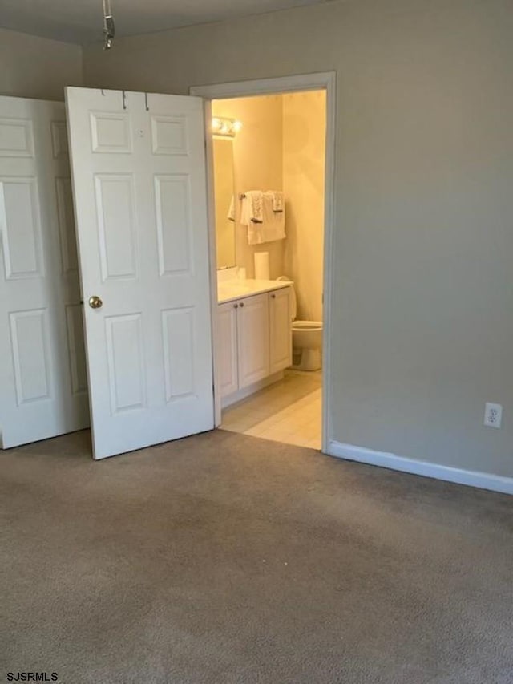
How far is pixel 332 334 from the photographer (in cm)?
345

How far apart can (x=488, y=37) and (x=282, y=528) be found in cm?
240

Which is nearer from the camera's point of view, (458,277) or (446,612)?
(446,612)

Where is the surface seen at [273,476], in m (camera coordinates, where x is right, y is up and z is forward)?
(0.09, -0.73, 3.34)

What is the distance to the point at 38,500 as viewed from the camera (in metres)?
3.10

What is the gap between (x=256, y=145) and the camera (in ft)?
17.2

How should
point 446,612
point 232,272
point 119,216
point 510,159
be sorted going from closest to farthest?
point 446,612 → point 510,159 → point 119,216 → point 232,272

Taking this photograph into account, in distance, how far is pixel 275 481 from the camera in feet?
10.8

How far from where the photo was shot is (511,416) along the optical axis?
303 cm

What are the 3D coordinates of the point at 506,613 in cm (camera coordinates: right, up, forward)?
(91, -99, 223)

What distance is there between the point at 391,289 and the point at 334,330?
0.41 metres

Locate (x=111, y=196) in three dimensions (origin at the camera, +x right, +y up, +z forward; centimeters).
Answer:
(-79, 80, 335)

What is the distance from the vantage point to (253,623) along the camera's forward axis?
2189 mm

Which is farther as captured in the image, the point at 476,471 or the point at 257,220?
the point at 257,220

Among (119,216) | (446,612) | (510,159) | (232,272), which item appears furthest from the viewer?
(232,272)

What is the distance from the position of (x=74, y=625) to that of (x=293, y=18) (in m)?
3.00

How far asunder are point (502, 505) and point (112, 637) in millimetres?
1917

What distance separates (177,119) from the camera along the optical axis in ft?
11.5

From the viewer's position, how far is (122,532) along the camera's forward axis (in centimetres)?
279

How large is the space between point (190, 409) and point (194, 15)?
2.26 m

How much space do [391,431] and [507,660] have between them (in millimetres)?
1487

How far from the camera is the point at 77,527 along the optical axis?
2842 mm

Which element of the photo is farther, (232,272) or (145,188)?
(232,272)
